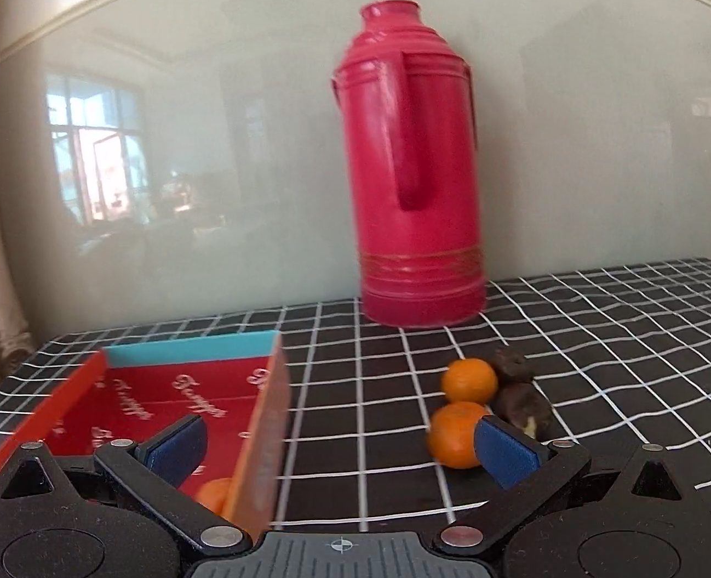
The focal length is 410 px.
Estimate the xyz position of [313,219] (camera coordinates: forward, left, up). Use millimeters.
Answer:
(528, 55, 91)

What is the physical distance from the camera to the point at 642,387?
252 millimetres

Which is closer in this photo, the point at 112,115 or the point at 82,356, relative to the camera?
the point at 82,356

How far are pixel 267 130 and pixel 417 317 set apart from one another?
30.6 cm

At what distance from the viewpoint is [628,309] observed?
387 millimetres

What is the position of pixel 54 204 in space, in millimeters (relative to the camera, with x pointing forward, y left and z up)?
(505, 467, 142)

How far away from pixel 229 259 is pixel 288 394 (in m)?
0.290

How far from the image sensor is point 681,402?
0.223 metres

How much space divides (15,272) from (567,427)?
79.0 centimetres

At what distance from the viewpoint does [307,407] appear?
0.299 metres

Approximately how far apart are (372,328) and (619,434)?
0.269 m

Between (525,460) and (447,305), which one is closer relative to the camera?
(525,460)

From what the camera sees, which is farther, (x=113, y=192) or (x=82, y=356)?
(x=113, y=192)

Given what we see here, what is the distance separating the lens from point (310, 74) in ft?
1.573

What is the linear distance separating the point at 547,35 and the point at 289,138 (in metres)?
0.404

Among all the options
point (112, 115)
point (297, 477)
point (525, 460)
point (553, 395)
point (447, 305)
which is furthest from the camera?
point (112, 115)

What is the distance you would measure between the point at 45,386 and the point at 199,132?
0.375 m

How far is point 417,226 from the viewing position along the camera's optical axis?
391mm

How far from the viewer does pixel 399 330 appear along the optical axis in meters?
0.416

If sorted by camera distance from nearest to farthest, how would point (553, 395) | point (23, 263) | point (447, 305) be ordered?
point (553, 395) → point (447, 305) → point (23, 263)

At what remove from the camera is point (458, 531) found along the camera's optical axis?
0.060m

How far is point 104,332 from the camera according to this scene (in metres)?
0.516

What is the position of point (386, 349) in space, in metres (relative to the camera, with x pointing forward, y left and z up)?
(0.377, -0.029, -0.055)
